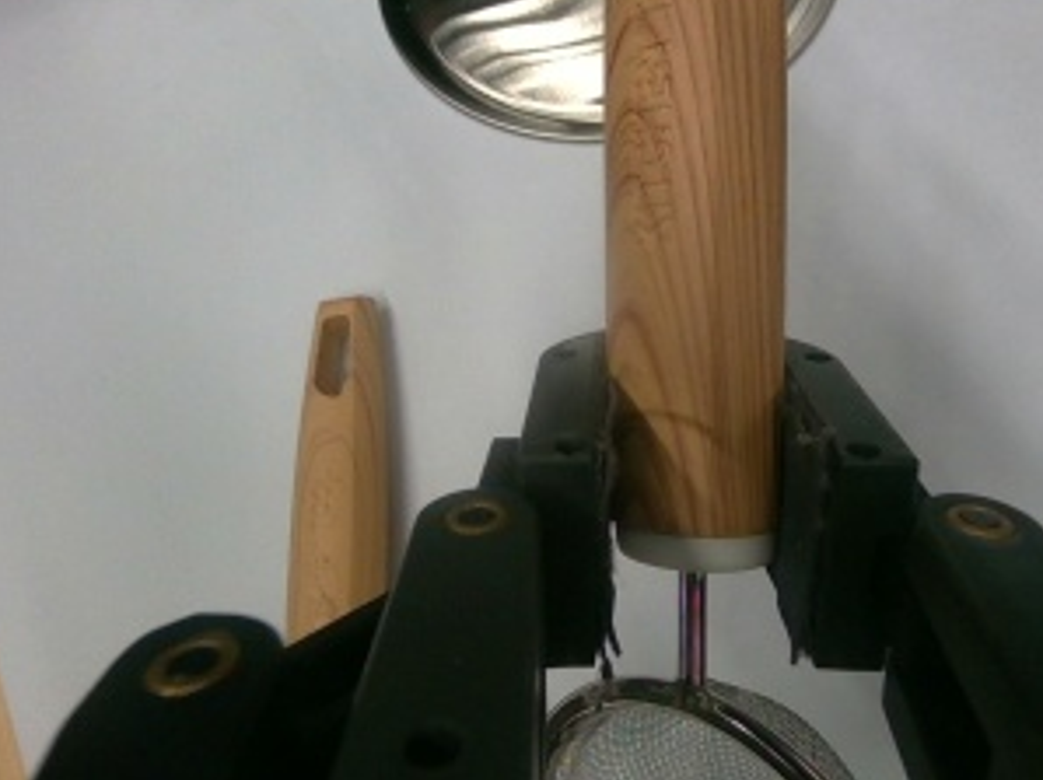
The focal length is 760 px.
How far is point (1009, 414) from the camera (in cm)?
18.4
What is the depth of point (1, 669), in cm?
19.1
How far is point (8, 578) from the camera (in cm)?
19.9
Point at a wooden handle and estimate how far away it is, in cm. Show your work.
Location: (694, 117)
Opposite edges: (610, 258), (782, 258)
Apparent size = 782 − 610 = 172 px
True size ≈ 2.0 cm
Distance from the camera = focal length × true size / apparent size = 760 × 2.0 / 172 = 8.8 cm
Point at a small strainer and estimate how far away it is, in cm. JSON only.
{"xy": [687, 729], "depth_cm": 8.8}
